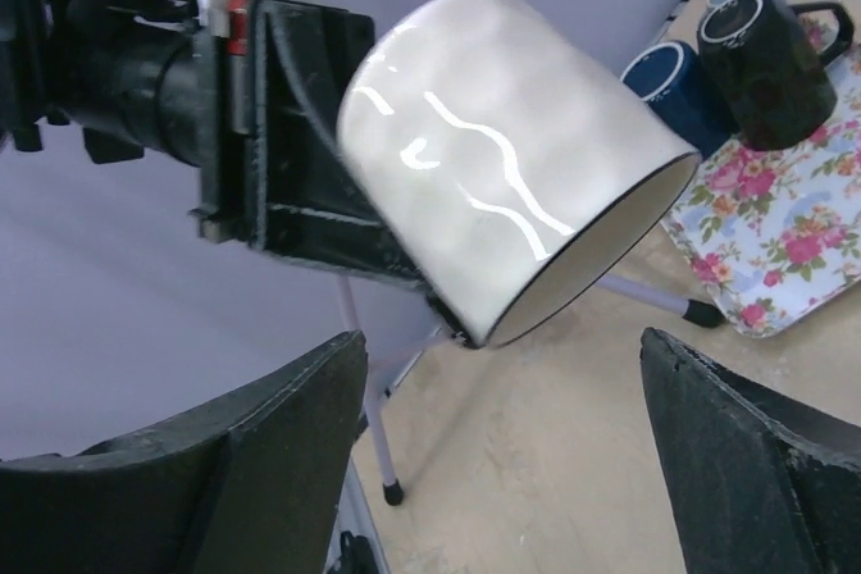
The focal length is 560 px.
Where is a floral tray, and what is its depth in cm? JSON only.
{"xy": [795, 218], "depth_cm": 42.9}
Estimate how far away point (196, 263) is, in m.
0.60
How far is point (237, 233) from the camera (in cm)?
22.8
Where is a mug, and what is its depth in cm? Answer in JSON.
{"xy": [764, 64], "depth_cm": 41.1}
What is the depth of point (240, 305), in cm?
64.0
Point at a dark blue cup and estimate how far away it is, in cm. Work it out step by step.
Location: (665, 77)
Edges: (644, 53), (731, 136)
Apparent size = √((731 − 644)² + (136 − 53)²) = 120 px
Physical size ≈ 11.1 cm
Distance from the camera = focal length × physical size / apparent size = 560 × 11.1 / 120 = 51.8 cm
